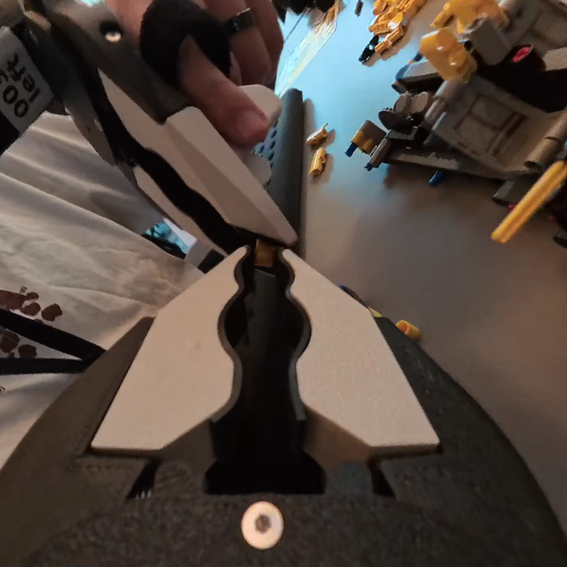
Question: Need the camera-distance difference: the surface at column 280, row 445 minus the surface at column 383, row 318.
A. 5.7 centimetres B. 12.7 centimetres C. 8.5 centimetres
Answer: C.

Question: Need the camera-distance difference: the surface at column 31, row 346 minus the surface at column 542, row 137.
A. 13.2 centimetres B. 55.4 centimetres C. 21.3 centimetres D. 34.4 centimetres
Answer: A.

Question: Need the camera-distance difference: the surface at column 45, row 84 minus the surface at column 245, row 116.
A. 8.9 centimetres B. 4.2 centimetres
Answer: B.

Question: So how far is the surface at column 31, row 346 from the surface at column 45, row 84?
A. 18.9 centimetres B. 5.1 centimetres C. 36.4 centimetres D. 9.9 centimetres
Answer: A.

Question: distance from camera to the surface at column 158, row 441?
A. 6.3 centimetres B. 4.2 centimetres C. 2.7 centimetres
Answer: A.

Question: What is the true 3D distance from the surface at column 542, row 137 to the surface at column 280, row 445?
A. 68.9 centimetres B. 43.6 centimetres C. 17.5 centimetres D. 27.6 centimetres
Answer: C.

